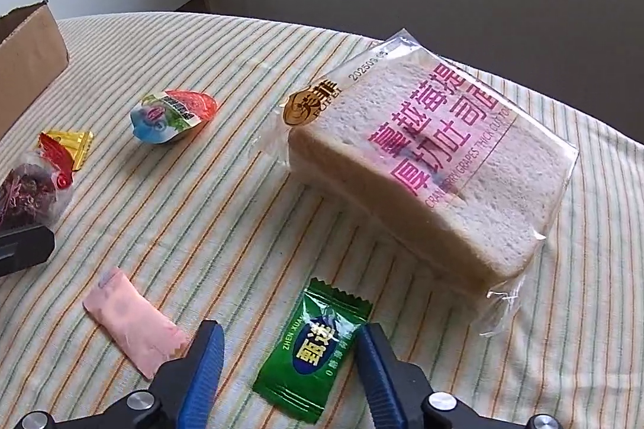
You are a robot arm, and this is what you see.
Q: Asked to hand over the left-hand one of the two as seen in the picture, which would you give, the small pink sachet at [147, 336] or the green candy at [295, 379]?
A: the small pink sachet
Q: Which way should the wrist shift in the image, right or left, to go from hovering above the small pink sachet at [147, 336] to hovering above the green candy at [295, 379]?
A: right
